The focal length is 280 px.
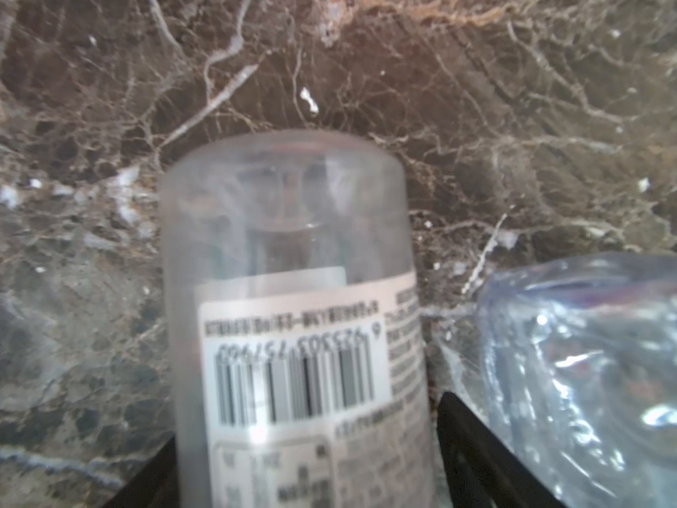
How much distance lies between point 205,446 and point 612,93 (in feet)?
0.520

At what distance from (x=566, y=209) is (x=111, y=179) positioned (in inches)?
6.49

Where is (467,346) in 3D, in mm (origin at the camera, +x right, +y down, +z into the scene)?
(45, 30, 103)

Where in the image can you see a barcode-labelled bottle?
(292, 308)

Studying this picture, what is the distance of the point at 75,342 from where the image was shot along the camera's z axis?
101mm

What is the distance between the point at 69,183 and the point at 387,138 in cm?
11.7

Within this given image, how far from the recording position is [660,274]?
103mm

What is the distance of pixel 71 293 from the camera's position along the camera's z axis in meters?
0.101

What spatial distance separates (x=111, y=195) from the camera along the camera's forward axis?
10.1 centimetres

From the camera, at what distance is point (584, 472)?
0.104 m

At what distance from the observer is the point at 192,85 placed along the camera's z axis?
0.333ft

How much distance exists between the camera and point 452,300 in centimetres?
10.3

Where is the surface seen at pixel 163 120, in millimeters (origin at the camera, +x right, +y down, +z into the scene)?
(-64, -46, 101)

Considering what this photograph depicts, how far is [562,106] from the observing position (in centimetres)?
10.4
